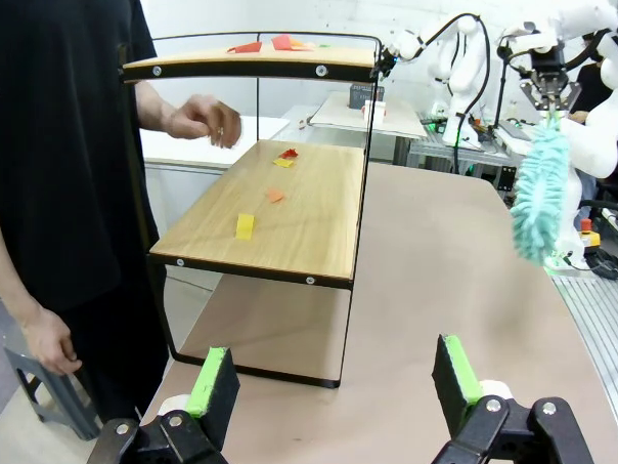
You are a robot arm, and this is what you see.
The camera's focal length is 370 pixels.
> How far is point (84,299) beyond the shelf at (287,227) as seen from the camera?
Approx. 9.9cm.
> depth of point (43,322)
Approx. 42.9cm.
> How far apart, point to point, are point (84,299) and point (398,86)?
Approx. 300.9cm.
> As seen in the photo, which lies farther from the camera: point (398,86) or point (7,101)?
Point (398,86).
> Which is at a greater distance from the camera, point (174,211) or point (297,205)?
Point (174,211).
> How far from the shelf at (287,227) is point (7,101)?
Approx. 38.3cm.
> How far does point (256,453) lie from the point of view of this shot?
Approx. 32.4cm.
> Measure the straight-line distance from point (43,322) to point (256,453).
Approx. 36.0cm.
